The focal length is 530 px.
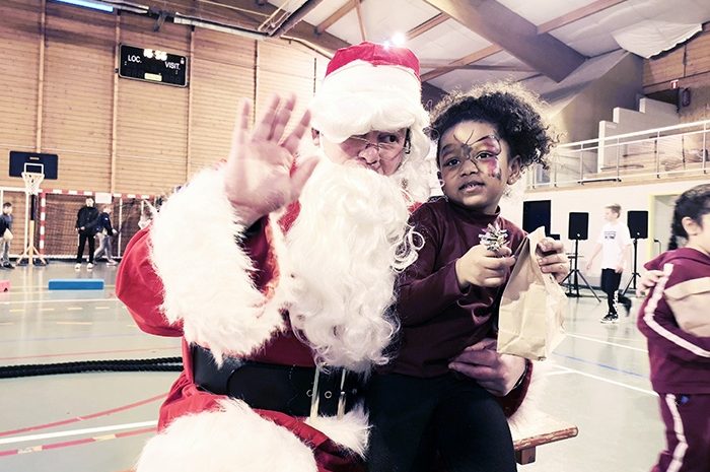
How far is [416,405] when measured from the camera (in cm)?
114

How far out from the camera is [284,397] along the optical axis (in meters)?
1.11

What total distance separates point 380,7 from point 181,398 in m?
12.5

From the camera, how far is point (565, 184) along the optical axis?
1164cm

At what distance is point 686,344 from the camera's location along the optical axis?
6.16ft

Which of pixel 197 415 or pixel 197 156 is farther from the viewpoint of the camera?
pixel 197 156

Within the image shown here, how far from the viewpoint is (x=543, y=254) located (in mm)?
1154

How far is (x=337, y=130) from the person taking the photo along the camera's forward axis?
125 centimetres

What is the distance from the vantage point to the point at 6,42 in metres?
11.4

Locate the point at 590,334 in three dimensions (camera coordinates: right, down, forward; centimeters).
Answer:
(252, 105, 564)

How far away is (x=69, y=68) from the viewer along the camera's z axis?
12.0 metres

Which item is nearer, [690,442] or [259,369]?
[259,369]

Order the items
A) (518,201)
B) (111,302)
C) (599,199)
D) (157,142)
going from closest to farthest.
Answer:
(518,201)
(111,302)
(599,199)
(157,142)

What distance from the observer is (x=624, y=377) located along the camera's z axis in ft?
13.0

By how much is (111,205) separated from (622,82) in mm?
13003

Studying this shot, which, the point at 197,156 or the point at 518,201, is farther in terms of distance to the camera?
the point at 197,156

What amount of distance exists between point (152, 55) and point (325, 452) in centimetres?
1316

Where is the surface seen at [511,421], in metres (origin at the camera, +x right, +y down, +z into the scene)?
(0.41, 0.48, 1.37)

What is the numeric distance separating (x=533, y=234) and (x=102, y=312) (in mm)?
5912

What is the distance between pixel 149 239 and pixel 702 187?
6.92 feet

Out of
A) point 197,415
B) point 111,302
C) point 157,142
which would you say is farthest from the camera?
point 157,142

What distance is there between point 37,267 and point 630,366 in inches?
421

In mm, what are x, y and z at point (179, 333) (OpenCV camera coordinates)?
(-384, 212, 1151)
